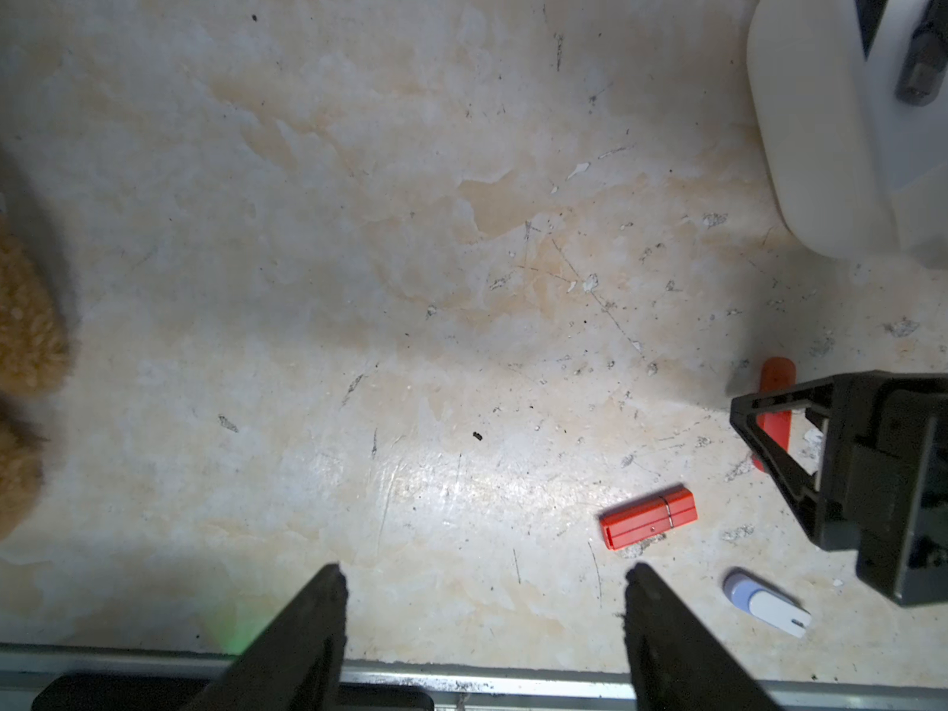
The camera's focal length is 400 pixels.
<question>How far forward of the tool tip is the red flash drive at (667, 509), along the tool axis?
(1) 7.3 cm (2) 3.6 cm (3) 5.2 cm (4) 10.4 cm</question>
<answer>(4) 10.4 cm</answer>
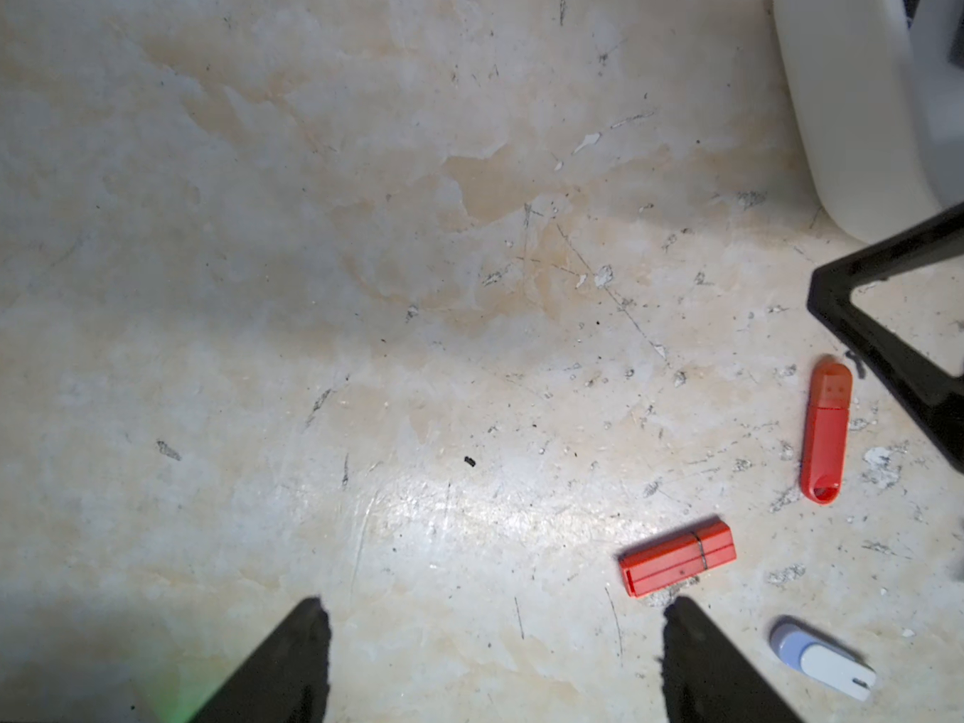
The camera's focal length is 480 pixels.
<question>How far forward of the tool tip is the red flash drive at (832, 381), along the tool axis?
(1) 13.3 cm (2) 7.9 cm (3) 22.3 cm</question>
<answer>(1) 13.3 cm</answer>
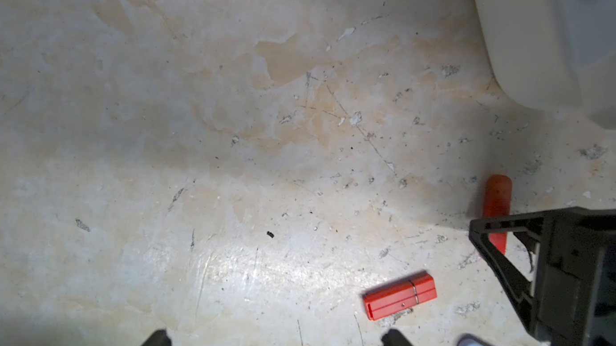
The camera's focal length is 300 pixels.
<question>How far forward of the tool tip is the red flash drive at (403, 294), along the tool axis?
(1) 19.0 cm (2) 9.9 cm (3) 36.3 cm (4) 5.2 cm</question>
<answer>(2) 9.9 cm</answer>
